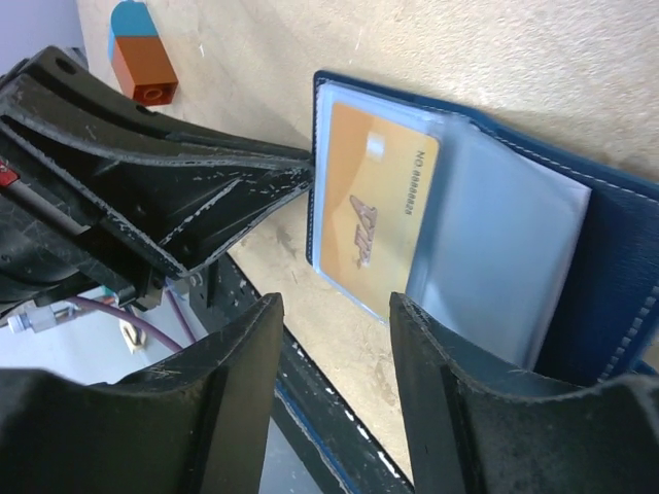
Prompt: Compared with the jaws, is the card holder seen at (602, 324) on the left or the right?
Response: right

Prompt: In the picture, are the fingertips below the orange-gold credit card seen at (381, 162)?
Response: yes

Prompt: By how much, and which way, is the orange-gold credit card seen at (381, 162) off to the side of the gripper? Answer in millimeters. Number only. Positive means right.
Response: +18

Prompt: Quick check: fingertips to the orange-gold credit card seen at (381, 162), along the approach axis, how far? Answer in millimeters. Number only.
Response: 45

